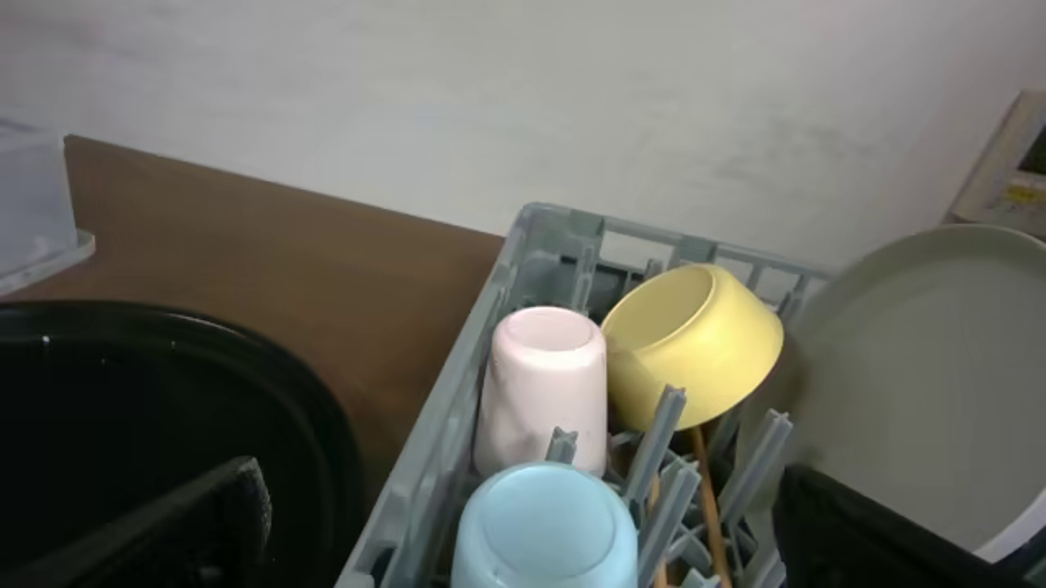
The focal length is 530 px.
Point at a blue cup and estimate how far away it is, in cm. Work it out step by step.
Pixel: (540, 531)
Edges: (460, 524), (633, 524)
Apparent span = 633 − 460 = 173 px
Physical span ≈ 5.6 cm
Distance = focal length × physical span ÷ apparent span = 530 × 5.6 ÷ 173 = 17.2 cm
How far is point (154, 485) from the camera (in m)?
0.268
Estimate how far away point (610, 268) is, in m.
0.471
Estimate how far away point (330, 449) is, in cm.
29.9
